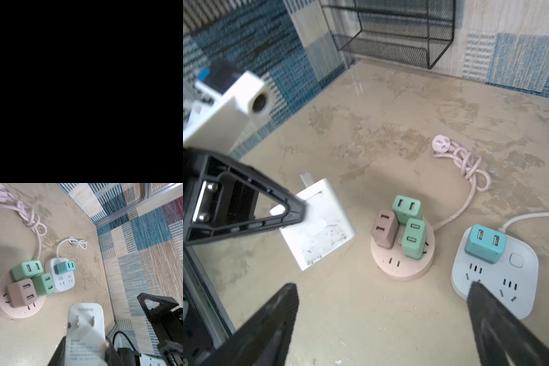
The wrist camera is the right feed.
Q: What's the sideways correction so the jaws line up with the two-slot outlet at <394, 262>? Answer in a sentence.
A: The lateral shift required before the jaws line up with the two-slot outlet at <394, 262> is 1.8cm to the right.
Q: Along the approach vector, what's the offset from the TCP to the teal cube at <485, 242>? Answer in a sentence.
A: The approach depth from the fingertips to the teal cube at <485, 242> is about 12.9cm.
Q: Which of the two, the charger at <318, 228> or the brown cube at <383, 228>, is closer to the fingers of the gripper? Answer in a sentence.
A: Between the charger at <318, 228> and the brown cube at <383, 228>, my fingertips are closest to the charger.
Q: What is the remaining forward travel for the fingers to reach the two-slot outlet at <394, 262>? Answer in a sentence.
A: The forward offset of the two-slot outlet at <394, 262> from the gripper's fingertips along the gripper's axis is 15.9cm.
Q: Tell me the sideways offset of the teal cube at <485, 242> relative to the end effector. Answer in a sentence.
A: The left/right gap between the gripper fingers and the teal cube at <485, 242> measures 12.6cm to the right.
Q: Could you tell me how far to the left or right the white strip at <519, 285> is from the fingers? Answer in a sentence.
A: To line the gripper up with the white strip at <519, 285>, it needs to move 17.3cm to the right.
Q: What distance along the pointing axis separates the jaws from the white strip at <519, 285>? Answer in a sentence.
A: Counting only the direction the gripper points, the white strip at <519, 285> is ahead of the jaw tips by 11.3cm.
